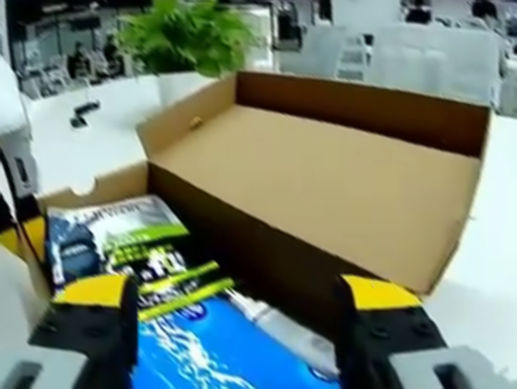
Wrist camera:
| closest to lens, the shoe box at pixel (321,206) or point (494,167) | The shoe box at pixel (321,206). |
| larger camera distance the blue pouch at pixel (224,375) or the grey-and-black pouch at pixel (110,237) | The grey-and-black pouch. |
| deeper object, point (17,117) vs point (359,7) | Point (359,7). |
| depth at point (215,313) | 194 millimetres. |
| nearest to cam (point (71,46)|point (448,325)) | Point (448,325). |
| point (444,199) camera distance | 198 millimetres. |
